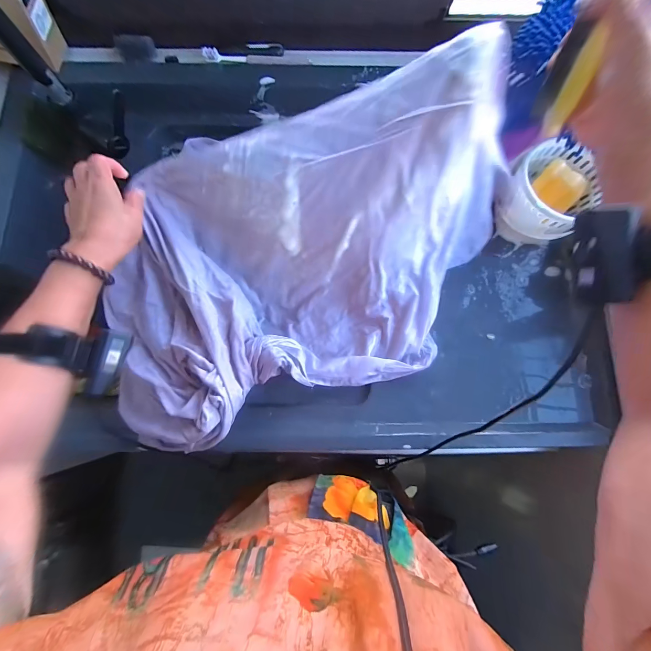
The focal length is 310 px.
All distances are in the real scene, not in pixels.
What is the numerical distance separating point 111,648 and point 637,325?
0.419 metres

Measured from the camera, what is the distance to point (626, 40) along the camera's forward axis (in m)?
0.235

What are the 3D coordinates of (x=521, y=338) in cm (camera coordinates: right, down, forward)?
(30.4, 2.0, 47.6)

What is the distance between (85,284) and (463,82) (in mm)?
470

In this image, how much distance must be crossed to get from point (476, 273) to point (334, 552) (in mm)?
445

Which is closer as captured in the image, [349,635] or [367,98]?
[349,635]

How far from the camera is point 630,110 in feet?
0.789

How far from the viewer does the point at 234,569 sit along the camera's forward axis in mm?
237

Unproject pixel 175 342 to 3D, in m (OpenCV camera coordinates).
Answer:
(-0.190, 0.021, 0.387)

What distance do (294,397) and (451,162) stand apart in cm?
39.0

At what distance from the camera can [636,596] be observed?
6.35 inches

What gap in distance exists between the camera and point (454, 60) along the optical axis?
0.349 meters

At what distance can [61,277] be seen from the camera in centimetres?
29.5

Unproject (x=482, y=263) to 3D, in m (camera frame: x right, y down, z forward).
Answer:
(0.264, -0.104, 0.515)

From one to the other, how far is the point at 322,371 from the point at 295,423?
3.68 inches

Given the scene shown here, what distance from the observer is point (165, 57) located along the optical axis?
511 mm

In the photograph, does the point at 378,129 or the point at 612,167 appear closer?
the point at 612,167

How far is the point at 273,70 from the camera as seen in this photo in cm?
52.3

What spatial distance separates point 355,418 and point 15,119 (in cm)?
70.4

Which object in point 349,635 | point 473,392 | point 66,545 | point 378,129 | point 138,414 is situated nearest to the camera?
point 349,635

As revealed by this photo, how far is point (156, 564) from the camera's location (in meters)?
0.243

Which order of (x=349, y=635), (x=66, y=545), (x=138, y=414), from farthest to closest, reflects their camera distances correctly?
(x=66, y=545)
(x=138, y=414)
(x=349, y=635)

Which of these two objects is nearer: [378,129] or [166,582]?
[166,582]
